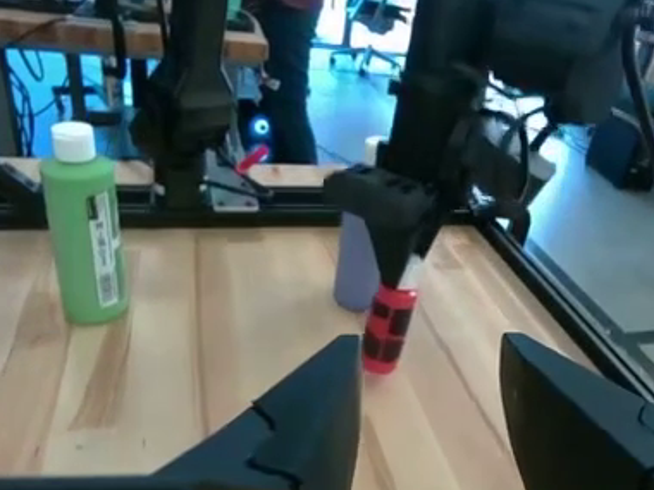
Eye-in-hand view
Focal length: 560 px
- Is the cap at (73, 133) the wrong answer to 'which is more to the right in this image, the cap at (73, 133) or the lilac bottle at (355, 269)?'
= yes
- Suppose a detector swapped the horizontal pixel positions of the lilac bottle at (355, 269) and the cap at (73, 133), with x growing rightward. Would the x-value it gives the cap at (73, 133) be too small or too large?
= too large
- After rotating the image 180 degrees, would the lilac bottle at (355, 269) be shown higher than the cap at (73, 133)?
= yes
